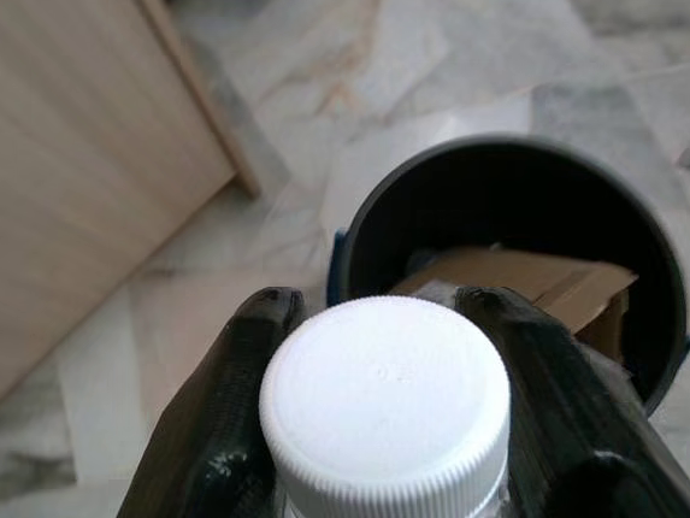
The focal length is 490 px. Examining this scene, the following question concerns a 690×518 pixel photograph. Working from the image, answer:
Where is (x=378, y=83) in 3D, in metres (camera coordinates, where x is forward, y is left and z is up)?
(0.799, -0.055, 0.287)

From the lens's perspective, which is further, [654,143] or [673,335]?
[654,143]

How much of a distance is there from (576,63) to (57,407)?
3.194 ft

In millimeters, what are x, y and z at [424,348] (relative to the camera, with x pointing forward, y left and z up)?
(64, -10, -12)

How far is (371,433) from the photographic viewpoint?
5.7cm

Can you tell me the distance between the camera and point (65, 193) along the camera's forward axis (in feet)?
1.449

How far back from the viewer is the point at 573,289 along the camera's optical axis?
14.93 inches

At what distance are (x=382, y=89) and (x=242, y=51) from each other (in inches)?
9.68

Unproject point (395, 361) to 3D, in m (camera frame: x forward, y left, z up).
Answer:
(0.063, -0.006, -0.013)

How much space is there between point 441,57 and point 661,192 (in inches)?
16.10

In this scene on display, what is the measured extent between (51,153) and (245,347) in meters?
0.414

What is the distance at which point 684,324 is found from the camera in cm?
38.5

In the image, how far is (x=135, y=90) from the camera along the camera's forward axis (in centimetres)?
41.9

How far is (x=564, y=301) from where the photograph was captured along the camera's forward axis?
0.374 m

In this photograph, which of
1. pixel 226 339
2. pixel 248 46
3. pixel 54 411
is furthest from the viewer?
pixel 248 46

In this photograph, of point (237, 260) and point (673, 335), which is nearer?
point (673, 335)

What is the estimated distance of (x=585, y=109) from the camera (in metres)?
0.788

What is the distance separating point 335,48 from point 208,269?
1.382ft

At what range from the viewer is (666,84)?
0.799 metres

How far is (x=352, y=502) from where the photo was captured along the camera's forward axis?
0.053 metres

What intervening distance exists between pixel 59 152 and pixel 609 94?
31.38 inches

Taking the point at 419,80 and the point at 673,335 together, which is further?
the point at 419,80

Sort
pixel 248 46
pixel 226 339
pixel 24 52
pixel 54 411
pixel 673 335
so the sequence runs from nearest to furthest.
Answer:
1. pixel 226 339
2. pixel 24 52
3. pixel 673 335
4. pixel 54 411
5. pixel 248 46
